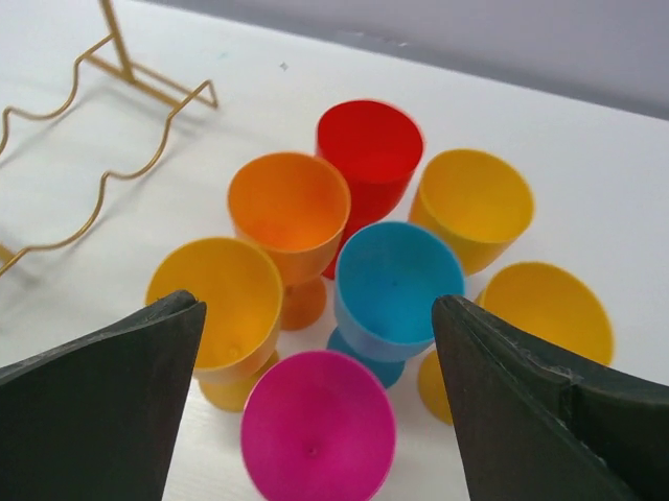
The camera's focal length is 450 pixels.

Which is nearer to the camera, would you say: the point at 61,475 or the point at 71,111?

the point at 61,475

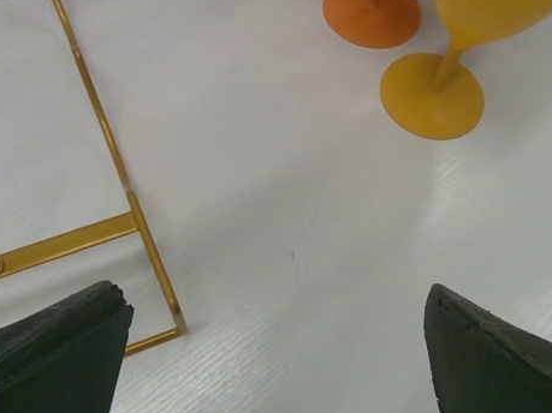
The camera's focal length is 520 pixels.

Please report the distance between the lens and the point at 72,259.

around 0.306 meters

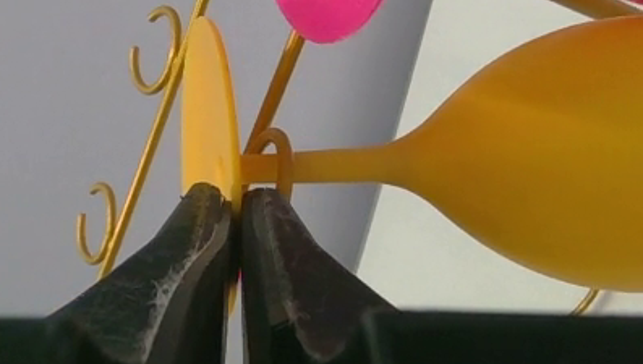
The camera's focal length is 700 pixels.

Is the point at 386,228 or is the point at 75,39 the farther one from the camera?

the point at 386,228

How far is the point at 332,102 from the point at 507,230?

around 0.583 meters

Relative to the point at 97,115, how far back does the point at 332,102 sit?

around 0.112 meters

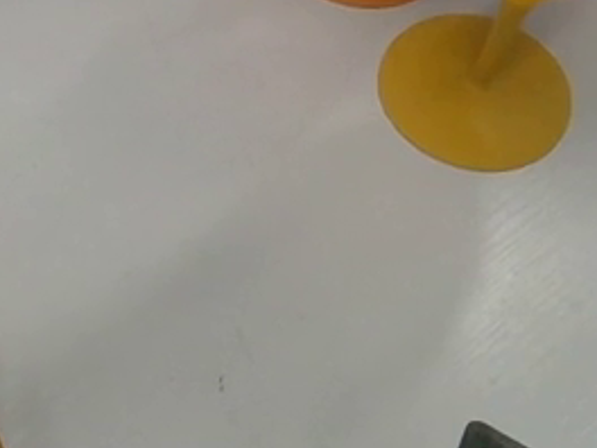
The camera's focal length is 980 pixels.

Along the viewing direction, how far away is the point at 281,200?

around 0.360 meters

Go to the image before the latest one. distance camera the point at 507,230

around 0.154 meters

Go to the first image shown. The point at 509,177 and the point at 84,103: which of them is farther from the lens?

the point at 84,103

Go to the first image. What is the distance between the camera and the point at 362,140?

around 0.364 meters

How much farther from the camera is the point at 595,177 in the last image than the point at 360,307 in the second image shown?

0.082 meters

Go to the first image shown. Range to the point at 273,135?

around 0.553 meters

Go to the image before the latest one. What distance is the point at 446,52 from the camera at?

around 0.657 meters

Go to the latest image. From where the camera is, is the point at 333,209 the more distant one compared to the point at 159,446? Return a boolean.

true

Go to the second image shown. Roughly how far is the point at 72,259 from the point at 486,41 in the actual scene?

around 0.263 meters

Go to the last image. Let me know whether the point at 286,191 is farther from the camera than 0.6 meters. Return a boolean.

false

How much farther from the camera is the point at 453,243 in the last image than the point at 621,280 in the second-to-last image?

0.199 meters

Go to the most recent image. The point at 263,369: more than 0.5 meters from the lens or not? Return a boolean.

false

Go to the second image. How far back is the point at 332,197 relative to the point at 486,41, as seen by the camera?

around 0.052 meters

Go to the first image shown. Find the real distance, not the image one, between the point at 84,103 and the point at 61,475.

around 0.590 meters

